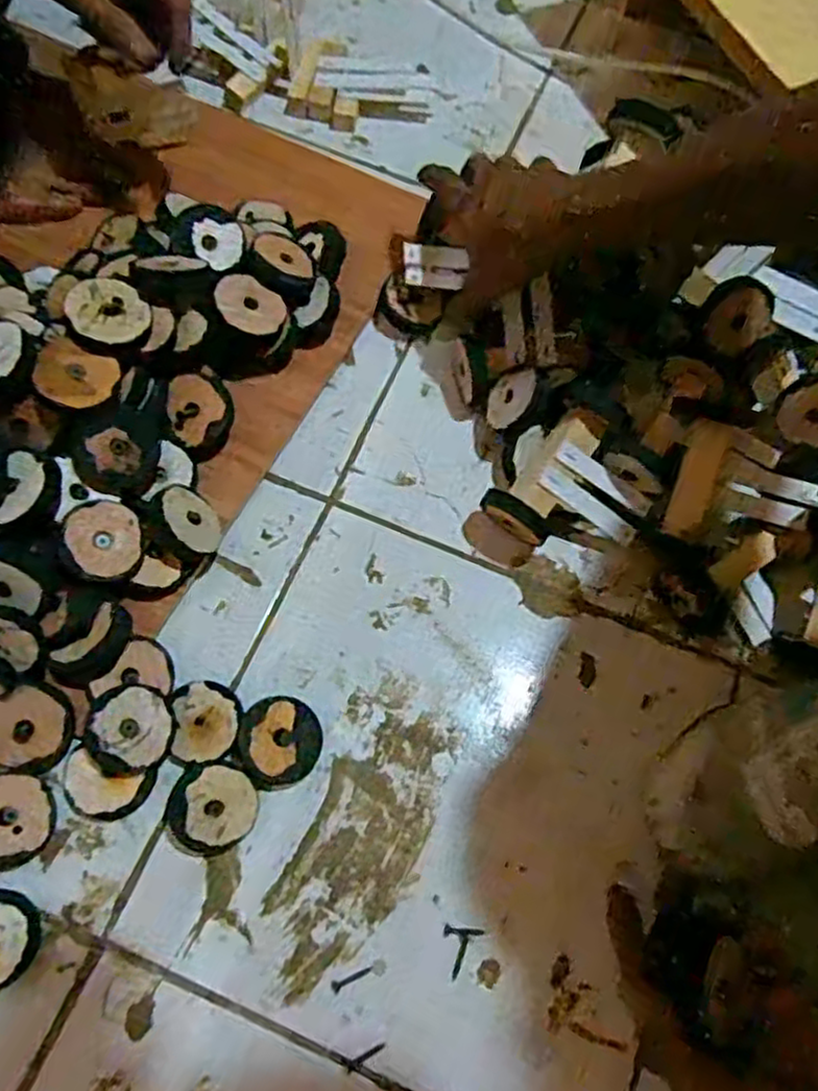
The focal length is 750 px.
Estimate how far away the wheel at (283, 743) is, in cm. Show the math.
Edges: (277, 696), (277, 789)
True span ≈ 5.7 cm
Span in pixels = 789 - 696 = 93 px
Distance = focal length · true span / span in pixels = 750 · 5.7 / 93 = 46.0 cm
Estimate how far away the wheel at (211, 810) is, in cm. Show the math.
Edges: (165, 810), (258, 810)
True span ≈ 5.5 cm
Span in pixels = 258 - 165 = 93 px
Distance = focal length · true span / span in pixels = 750 · 5.5 / 93 = 44.4 cm
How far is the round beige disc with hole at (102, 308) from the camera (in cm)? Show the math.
Edges: (63, 311), (151, 311)
True span ≈ 5.3 cm
Span in pixels = 151 - 63 = 88 px
Distance = focal length · true span / span in pixels = 750 · 5.3 / 88 = 45.2 cm
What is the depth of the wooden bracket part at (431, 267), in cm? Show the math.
Edges: (401, 260), (469, 267)
True span ≈ 5.1 cm
Span in pixels = √((469 - 401)² + (267 - 260)²) = 68 px
Distance = focal length · true span / span in pixels = 750 · 5.1 / 68 = 56.2 cm
